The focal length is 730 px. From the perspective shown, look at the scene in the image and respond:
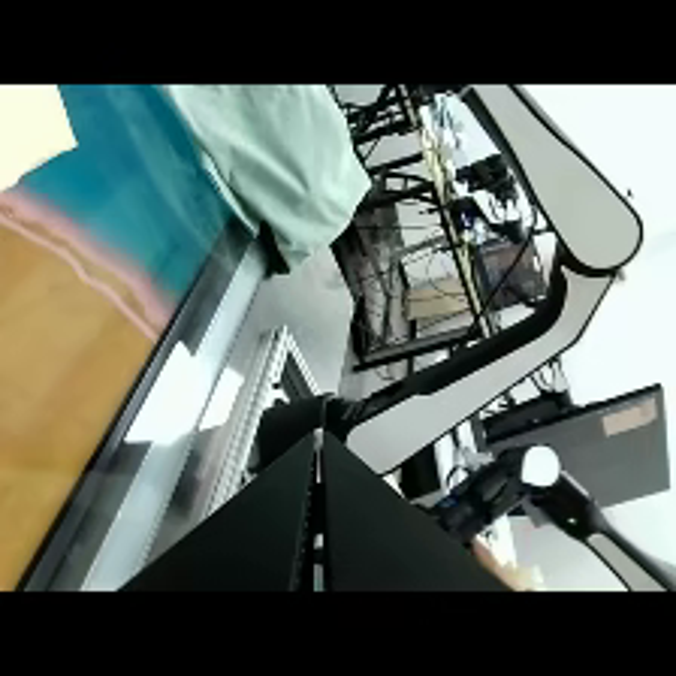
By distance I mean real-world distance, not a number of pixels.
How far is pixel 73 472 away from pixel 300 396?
42.2 centimetres

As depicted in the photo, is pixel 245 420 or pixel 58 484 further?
pixel 245 420

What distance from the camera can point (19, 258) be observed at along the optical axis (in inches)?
19.58

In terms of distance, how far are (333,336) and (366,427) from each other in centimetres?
46.1

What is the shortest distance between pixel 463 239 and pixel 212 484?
2.542 m

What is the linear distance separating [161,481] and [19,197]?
0.774ft

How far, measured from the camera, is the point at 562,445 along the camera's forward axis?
5.375 ft

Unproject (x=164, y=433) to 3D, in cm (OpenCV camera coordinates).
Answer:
(-12.4, 6.9, 59.4)

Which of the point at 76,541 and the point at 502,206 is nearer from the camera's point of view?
the point at 76,541

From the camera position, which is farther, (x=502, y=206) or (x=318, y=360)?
(x=502, y=206)

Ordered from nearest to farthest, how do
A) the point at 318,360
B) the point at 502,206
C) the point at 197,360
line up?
the point at 197,360
the point at 318,360
the point at 502,206

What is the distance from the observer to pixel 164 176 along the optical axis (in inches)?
28.31

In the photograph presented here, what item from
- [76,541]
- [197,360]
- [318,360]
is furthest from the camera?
[318,360]

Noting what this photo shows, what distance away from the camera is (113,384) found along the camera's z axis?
1.868 feet

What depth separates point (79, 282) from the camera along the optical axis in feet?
1.830

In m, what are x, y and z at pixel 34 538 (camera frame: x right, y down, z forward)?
(-0.177, 0.120, 0.457)

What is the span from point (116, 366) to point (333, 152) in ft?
1.450

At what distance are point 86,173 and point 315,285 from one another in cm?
52.7

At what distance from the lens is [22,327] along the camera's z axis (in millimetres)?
487

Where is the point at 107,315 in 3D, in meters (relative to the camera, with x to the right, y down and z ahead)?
(-0.167, -0.027, 0.581)

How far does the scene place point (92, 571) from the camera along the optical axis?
474 mm

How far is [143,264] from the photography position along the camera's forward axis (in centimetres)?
65.0

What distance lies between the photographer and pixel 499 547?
206.5 centimetres
